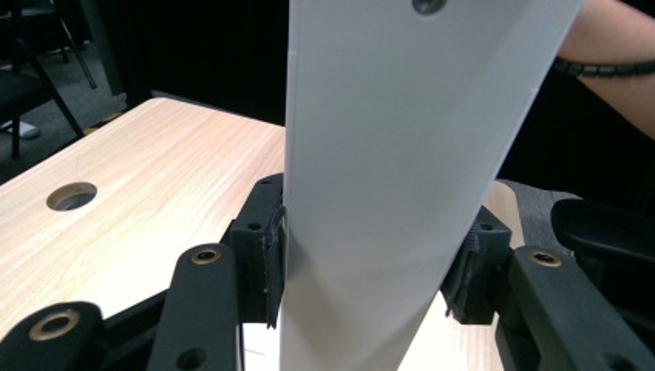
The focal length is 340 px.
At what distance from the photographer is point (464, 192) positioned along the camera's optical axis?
70mm

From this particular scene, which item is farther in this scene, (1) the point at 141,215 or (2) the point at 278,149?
(2) the point at 278,149

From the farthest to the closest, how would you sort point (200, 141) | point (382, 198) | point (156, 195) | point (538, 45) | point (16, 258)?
point (200, 141) → point (156, 195) → point (16, 258) → point (382, 198) → point (538, 45)

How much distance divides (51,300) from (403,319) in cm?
33.6

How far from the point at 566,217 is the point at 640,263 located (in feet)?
0.266

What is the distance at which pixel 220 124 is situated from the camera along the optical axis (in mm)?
533

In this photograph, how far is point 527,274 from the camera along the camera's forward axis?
0.066 meters

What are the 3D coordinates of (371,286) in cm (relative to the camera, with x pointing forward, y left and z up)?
(8.9, -1.2, -2.7)

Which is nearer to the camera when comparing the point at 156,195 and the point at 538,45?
the point at 538,45

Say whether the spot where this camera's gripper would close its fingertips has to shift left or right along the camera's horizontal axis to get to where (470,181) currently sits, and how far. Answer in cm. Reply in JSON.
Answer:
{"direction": "right", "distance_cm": 2.0}

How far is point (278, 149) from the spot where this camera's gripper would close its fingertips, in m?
0.394

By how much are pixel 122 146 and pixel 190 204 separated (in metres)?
0.169

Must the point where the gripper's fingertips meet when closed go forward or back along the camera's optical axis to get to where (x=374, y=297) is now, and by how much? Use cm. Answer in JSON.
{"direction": "back", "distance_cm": 2.2}

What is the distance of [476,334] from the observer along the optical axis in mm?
303

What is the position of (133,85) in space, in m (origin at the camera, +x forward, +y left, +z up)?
(1.456, 0.847, 0.438)

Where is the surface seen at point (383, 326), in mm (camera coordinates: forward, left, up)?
(98, -16, -41)

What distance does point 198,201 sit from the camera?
0.399 metres

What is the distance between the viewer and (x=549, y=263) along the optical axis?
7.0cm

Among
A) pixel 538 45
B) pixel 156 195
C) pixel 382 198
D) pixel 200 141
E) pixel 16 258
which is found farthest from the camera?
pixel 200 141

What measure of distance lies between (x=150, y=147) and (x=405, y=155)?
0.486m

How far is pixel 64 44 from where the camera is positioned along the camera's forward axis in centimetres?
208.1

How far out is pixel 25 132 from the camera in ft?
4.655

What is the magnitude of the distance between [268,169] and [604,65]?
1.280 feet

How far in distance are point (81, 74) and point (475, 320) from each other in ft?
8.022

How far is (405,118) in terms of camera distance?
6.2 cm

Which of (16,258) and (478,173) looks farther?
(16,258)

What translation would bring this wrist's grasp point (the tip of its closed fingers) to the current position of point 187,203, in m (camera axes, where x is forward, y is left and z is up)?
(0.282, 0.175, -0.013)
